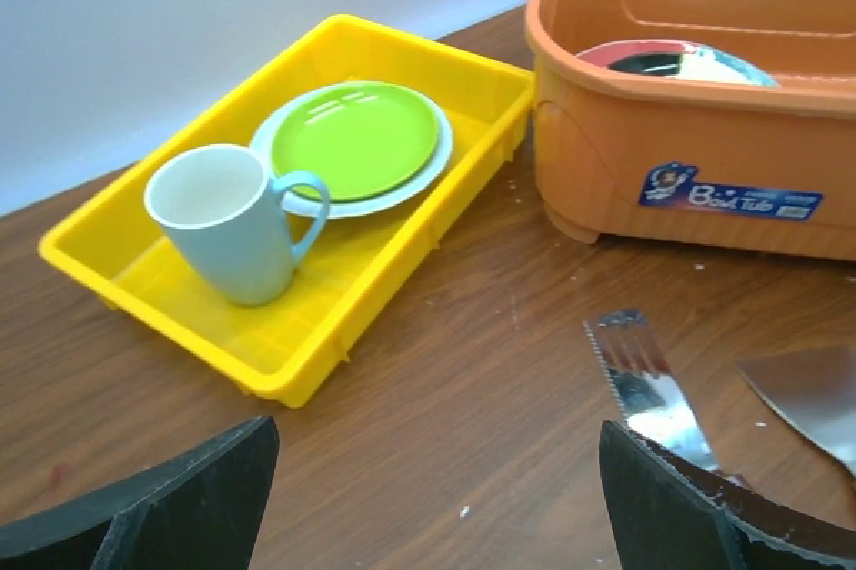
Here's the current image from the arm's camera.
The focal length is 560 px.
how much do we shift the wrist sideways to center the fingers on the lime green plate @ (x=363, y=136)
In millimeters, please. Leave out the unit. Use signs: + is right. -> -81
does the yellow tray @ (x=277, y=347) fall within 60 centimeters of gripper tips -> yes
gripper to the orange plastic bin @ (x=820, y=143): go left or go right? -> right
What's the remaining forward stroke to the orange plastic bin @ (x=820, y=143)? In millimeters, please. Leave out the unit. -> 229
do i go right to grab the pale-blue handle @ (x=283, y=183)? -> no
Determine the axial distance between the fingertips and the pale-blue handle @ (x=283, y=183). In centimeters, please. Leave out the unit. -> 26
